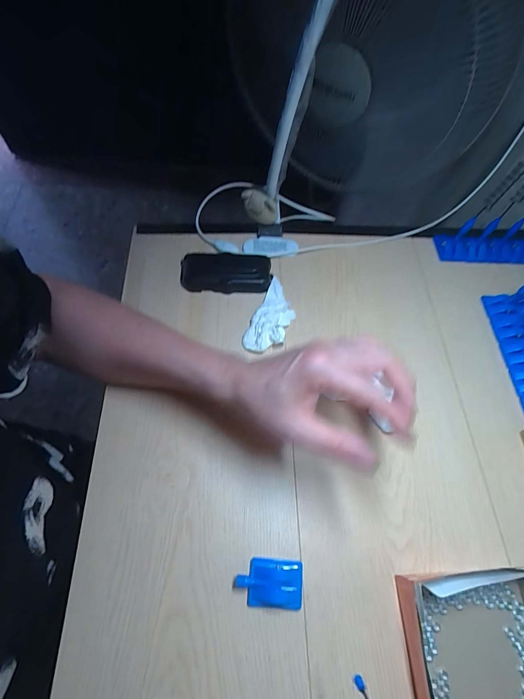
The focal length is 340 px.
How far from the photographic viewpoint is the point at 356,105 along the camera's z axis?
0.52 metres

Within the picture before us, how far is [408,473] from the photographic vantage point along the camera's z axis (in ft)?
1.12

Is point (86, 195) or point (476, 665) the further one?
point (86, 195)

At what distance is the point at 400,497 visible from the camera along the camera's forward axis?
0.33m

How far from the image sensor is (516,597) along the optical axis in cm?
29.7

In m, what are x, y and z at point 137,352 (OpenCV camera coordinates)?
(-0.112, 0.003, 0.304)

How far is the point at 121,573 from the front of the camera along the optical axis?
11.40 inches

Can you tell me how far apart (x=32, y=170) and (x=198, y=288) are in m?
1.55

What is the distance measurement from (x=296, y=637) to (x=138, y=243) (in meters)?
0.46

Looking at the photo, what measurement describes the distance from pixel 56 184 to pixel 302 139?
1.30m

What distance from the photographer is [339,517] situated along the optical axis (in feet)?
1.03

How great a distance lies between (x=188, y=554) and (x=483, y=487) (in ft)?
0.97

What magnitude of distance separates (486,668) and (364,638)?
102mm

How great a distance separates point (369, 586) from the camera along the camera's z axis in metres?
0.29

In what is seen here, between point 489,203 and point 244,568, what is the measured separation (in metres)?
0.49

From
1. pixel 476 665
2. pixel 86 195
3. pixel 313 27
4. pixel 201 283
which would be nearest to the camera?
pixel 313 27

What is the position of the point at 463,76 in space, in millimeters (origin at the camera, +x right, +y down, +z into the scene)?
(260, -352, 437)

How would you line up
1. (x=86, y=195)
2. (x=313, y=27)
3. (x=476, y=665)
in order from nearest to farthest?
(x=313, y=27) < (x=476, y=665) < (x=86, y=195)

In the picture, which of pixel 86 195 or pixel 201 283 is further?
pixel 86 195

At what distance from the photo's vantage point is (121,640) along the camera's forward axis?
0.27 m

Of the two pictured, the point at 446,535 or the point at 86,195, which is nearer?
the point at 446,535

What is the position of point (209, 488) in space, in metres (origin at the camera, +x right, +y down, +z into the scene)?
(-0.050, 0.132, 0.320)

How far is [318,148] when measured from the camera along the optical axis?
64.5 centimetres
